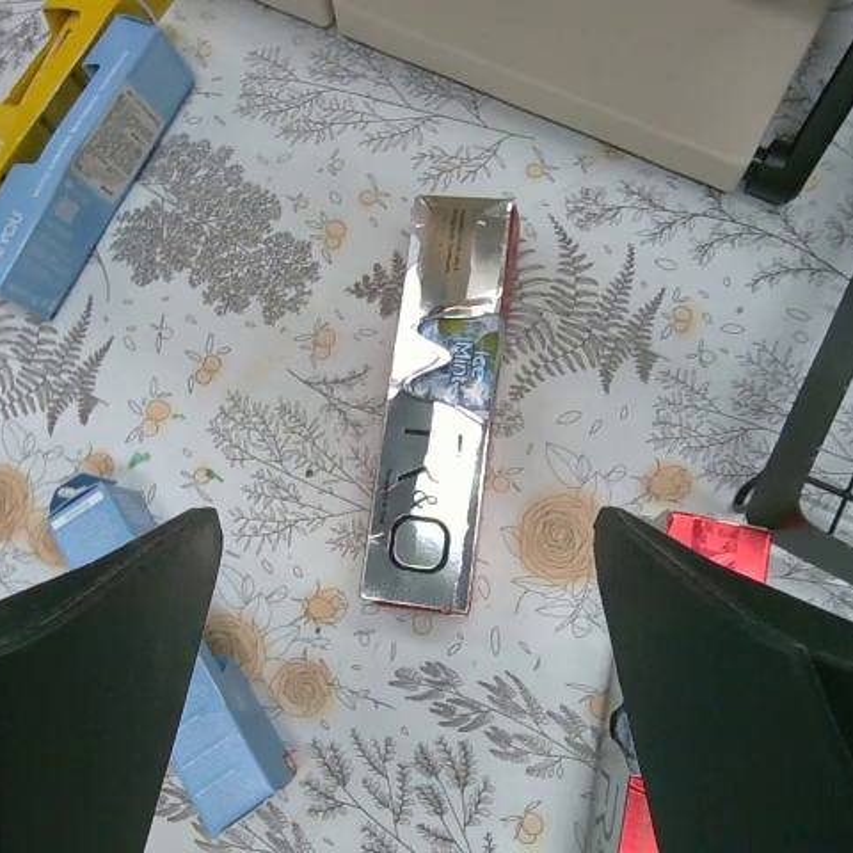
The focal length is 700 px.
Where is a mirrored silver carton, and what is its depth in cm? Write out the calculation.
Location: (464, 239)
Edges: (414, 606), (467, 198)
Size in the image = sqrt((467 - 414)^2 + (606 - 198)^2) = 411 px
Physical size ≈ 18.3 cm
Depth = focal length * physical size / size in the image = 700 * 18.3 / 411 = 31.2 cm
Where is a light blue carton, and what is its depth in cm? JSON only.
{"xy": [48, 214], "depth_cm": 34.6}
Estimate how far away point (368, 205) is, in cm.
36.9
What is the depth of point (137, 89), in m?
0.359
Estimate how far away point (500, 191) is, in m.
0.362
